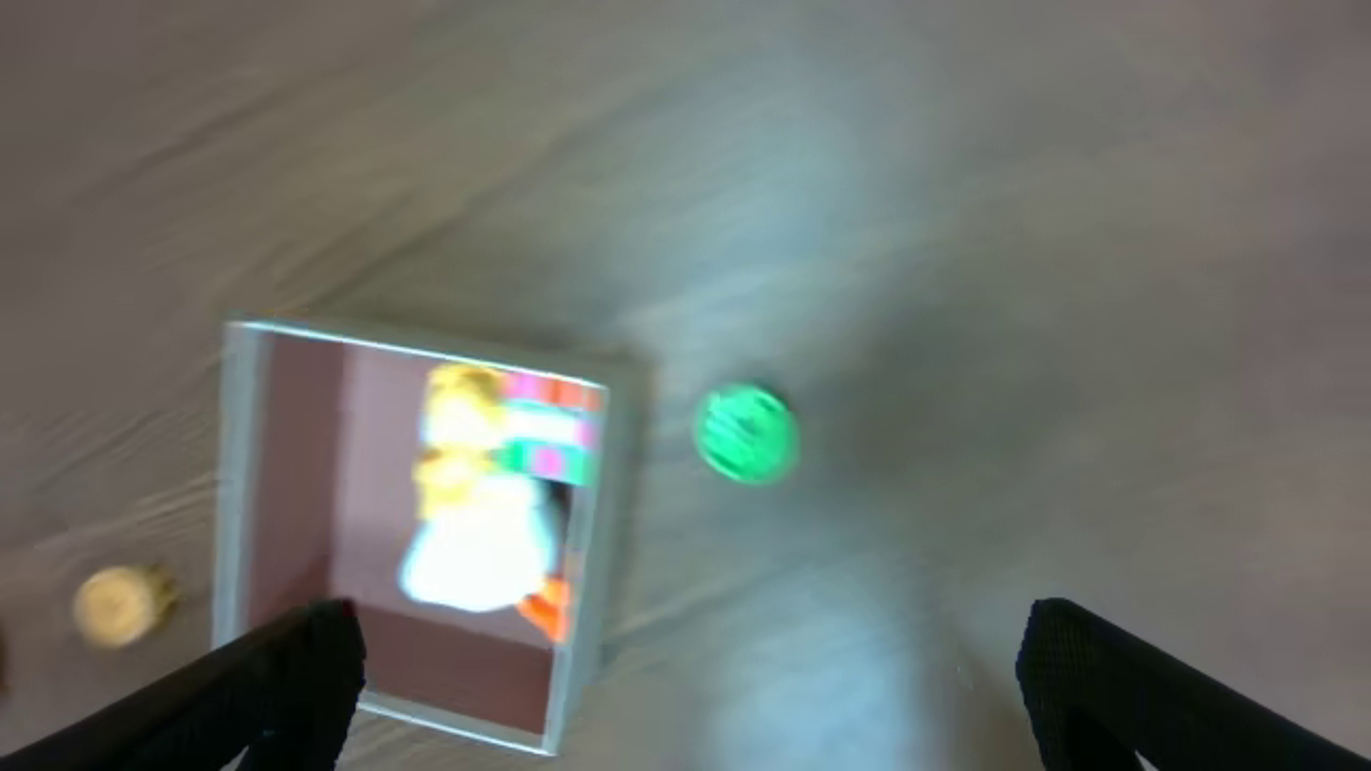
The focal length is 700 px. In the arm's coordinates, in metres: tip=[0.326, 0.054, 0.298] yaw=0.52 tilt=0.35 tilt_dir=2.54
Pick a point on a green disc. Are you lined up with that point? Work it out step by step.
Green disc: at (744, 427)
Spot straight below the gripper: (766, 386)
Gap right in the picture ≈ -0.011 m
Gap up in the picture ≈ -0.020 m
Picture right, in the arm's axes = (cos(yaw), sin(yaw)) = (cos(0.52), sin(0.52)) = (0.868, 0.497)
Picture up, in the arm's axes = (-sin(yaw), cos(yaw)) = (-0.497, 0.868)
Move = gap right × picture right + gap up × picture up = -0.011 × (0.868, 0.497) + (-0.020) × (-0.497, 0.868) = (0.000, -0.023) m
New position = tip + move = (0.326, 0.054) + (0.000, -0.023) = (0.326, 0.031) m
Length of the move = √(0.000² + (-0.023)²) = 0.023 m
Lined up (within 0.02 m)? 0.023 ≥ 0.02, so no
